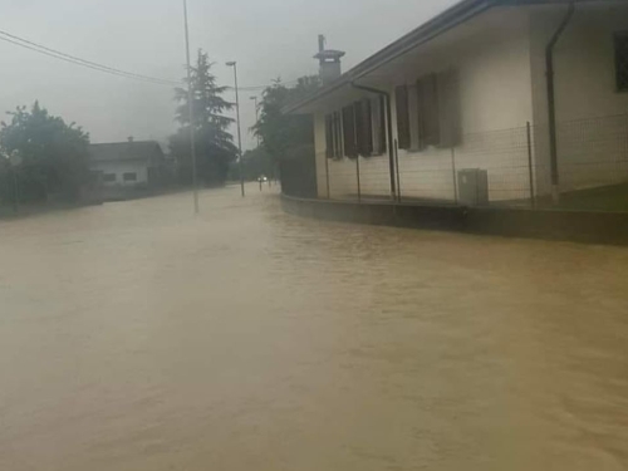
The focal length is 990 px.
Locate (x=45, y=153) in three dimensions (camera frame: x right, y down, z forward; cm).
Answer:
(-1401, -427, 5097)

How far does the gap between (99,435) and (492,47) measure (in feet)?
44.9

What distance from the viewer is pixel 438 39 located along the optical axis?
18.1 metres

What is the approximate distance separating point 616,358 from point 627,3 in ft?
33.6

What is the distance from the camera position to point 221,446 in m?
5.24

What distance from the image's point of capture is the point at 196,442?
5331 mm

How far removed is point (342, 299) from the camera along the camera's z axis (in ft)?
33.7

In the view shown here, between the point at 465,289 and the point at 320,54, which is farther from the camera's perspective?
the point at 320,54

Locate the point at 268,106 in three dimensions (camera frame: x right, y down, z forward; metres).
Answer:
(-2.61, -7.35, 56.13)

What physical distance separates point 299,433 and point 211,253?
1187cm

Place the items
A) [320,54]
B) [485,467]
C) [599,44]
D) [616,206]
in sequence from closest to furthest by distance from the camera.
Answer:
[485,467] < [616,206] < [599,44] < [320,54]

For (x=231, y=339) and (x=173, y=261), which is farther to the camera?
(x=173, y=261)

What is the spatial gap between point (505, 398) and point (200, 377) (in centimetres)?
214

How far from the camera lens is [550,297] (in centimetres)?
963

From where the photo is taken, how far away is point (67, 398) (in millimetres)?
6418

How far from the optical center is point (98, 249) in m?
19.4

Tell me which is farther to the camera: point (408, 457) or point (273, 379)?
point (273, 379)

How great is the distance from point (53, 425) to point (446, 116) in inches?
613

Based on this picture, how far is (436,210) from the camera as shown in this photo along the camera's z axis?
18039 mm

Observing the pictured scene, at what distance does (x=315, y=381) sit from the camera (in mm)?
6622

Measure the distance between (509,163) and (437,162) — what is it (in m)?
4.30

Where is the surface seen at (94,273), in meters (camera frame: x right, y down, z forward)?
(-3.26, 0.56, 14.54)

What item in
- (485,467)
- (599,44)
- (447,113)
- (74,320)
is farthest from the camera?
(447,113)
